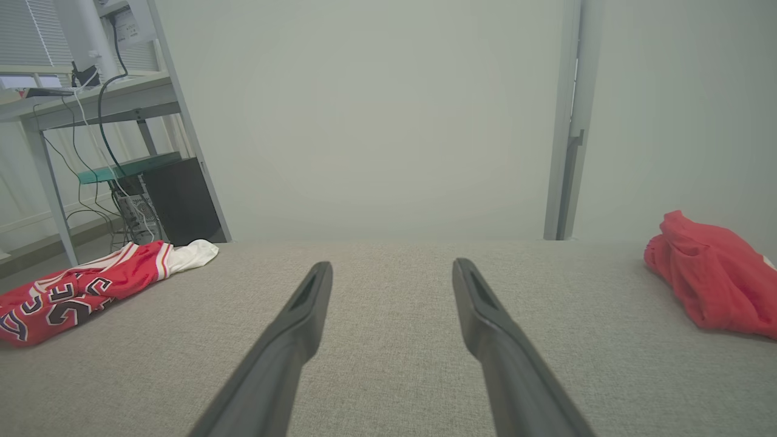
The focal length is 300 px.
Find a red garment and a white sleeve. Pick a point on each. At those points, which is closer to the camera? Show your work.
Red garment: at (719, 274), depth ≈ 26.1 cm
White sleeve: at (190, 257), depth ≈ 52.1 cm
Depths: 26.1 < 52.1
Closer: red garment
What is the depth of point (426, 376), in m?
0.25
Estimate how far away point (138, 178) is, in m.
1.31
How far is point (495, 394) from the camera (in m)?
0.07
